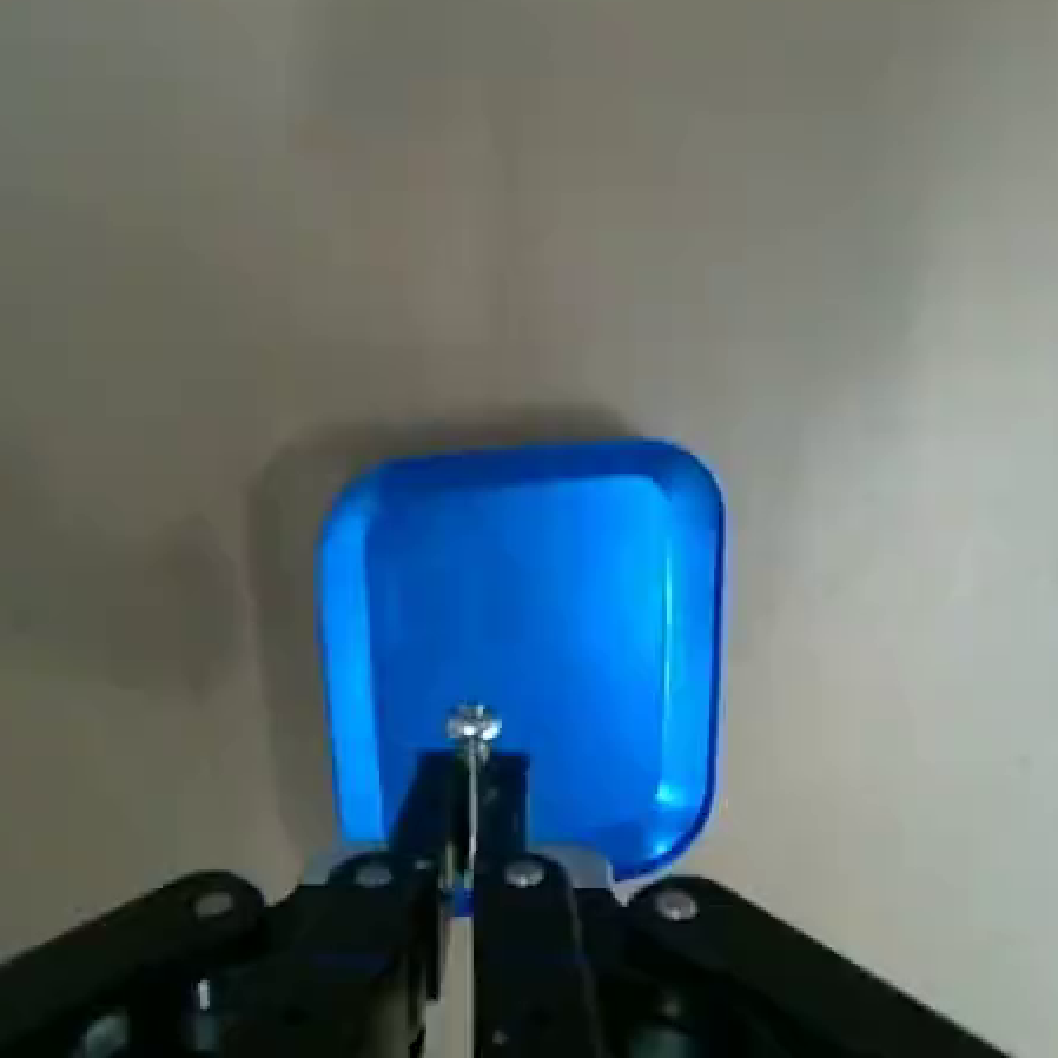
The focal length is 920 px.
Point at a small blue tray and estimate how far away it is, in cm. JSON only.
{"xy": [538, 585], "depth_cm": 19.5}
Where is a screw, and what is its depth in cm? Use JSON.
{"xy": [675, 906], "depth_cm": 10.3}
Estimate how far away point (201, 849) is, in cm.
20.4
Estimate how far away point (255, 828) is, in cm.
20.6
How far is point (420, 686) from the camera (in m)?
0.19
